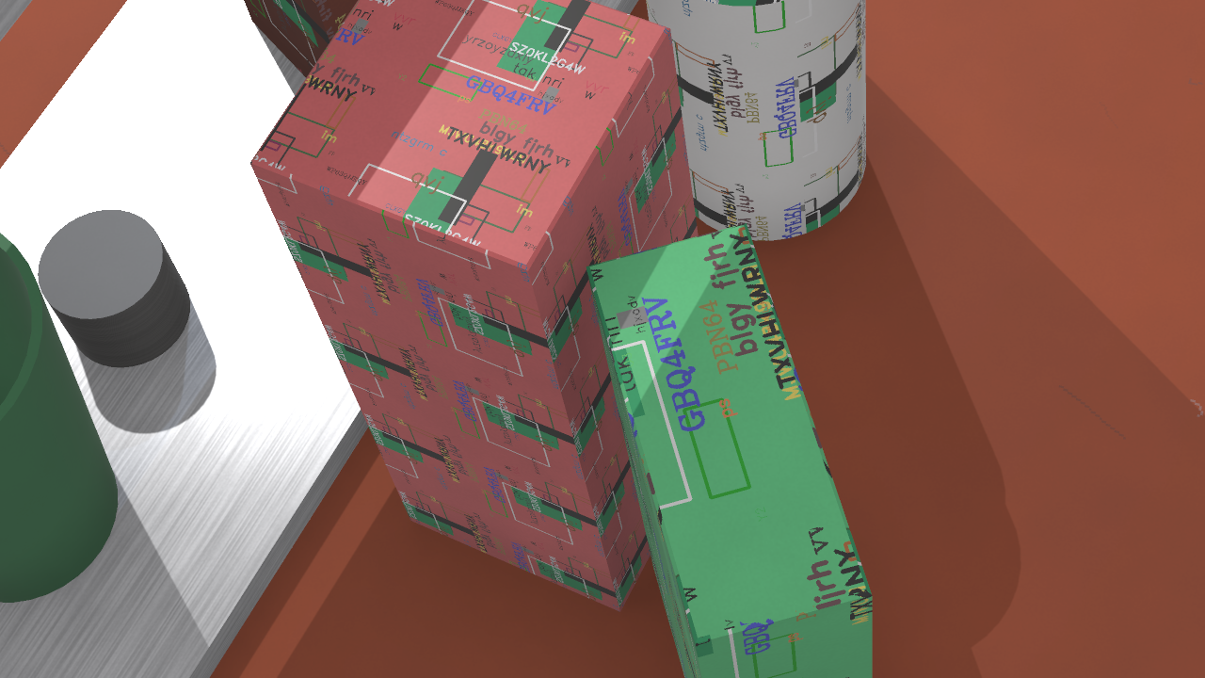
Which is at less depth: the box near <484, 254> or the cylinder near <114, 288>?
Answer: The box.
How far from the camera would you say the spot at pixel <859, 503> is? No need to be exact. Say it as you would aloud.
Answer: Sixty-five centimetres.
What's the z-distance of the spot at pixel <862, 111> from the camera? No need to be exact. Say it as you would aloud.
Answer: Sixty-seven centimetres.
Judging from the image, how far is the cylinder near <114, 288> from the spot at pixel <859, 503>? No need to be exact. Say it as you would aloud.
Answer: Twenty-four centimetres.
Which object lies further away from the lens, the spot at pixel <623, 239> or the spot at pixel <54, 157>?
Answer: The spot at pixel <54, 157>.
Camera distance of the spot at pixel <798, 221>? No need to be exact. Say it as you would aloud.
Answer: Sixty-nine centimetres.
